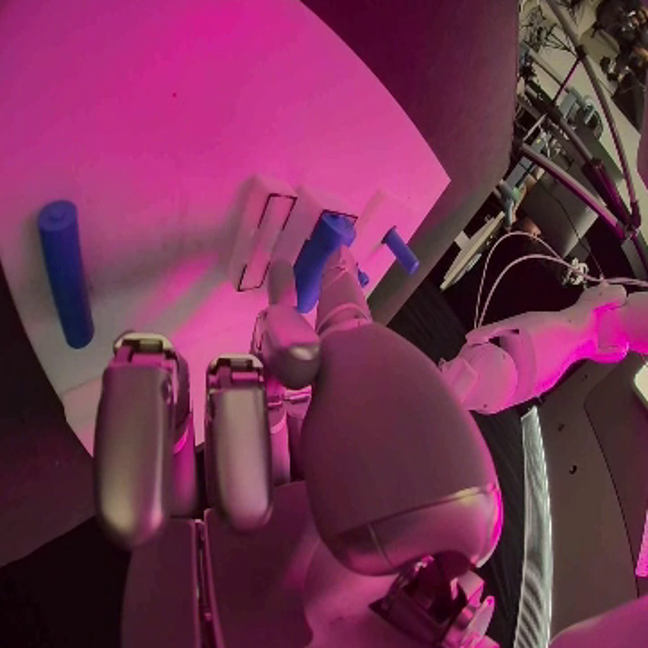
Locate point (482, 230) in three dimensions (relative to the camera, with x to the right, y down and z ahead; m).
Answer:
(1.003, -0.489, 1.295)

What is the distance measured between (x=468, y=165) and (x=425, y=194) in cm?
12.2

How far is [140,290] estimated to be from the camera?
0.325 ft

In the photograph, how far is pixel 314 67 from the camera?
0.083 m

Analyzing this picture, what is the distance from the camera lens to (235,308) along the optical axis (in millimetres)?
169

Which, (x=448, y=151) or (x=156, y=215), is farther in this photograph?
(x=448, y=151)

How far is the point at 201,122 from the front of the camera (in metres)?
0.072

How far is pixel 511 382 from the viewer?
0.289 meters

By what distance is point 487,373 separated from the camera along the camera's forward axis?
29.8cm

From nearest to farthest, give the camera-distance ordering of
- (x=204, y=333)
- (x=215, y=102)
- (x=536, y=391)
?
(x=215, y=102), (x=204, y=333), (x=536, y=391)

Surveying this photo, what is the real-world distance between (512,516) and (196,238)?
239.6cm

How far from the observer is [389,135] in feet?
0.483

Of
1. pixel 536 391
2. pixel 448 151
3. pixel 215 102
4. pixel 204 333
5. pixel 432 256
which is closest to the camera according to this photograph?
pixel 215 102

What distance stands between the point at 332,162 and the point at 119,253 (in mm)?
119

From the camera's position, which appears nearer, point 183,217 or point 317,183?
point 183,217

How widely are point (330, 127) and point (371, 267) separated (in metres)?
0.182

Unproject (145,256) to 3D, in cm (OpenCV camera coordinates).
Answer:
(-8.1, -2.5, 9.1)

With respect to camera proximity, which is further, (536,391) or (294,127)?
(536,391)

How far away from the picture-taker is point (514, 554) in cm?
114.2

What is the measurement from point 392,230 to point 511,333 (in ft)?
0.818

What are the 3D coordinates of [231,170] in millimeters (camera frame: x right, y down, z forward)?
(-41, -55, 96)

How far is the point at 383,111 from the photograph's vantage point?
128 mm

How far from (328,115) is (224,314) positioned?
0.122 m
